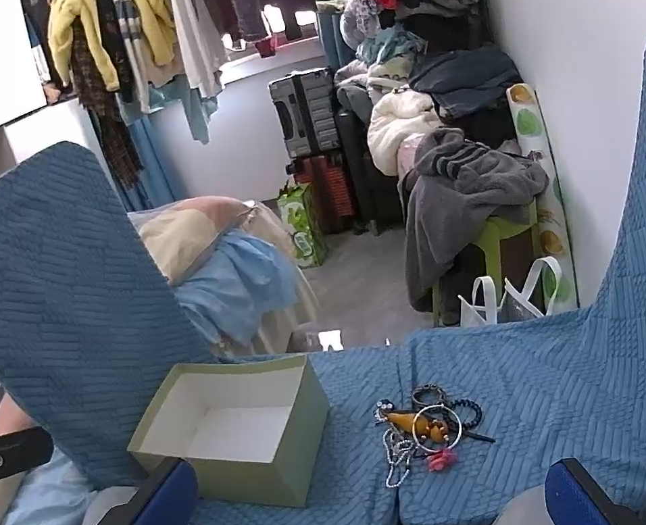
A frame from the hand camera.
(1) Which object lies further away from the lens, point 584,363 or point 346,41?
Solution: Point 346,41
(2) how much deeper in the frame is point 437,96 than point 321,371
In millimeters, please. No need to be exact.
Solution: Around 656 millimetres
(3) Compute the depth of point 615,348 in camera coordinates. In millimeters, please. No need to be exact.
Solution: Around 507 millimetres
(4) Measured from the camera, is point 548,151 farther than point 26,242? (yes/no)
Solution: Yes
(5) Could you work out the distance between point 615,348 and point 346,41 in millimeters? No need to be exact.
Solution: Around 1868 millimetres
